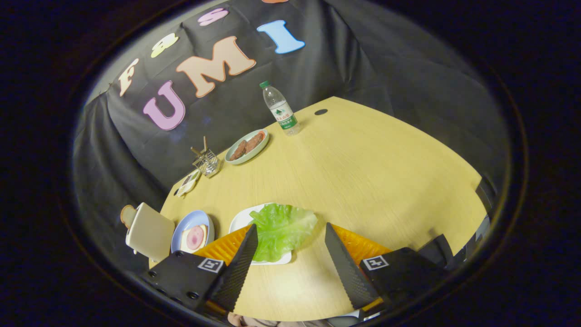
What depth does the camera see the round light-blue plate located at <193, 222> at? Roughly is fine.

358 mm.

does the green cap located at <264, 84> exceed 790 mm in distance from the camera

No.

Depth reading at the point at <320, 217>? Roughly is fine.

238 mm.

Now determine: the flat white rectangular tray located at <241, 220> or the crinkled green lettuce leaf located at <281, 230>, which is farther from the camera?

The flat white rectangular tray.

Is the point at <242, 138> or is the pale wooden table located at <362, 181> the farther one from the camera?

The point at <242, 138>.

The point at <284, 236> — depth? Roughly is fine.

220 mm.

